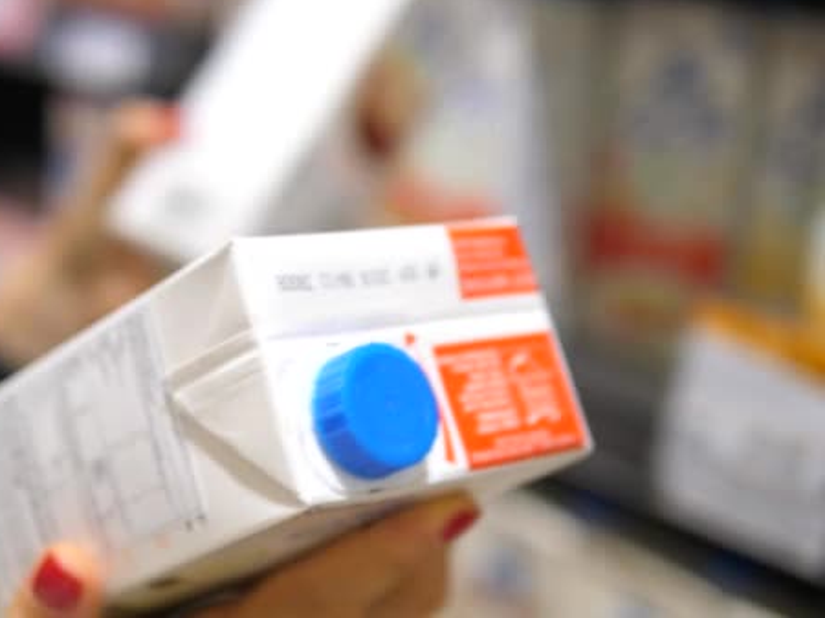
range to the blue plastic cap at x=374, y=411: 15.2 in
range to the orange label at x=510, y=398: 16.2 in
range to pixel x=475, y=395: 16.1 in
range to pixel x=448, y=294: 16.3 in
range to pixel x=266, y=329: 15.4 in
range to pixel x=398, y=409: 15.3 in
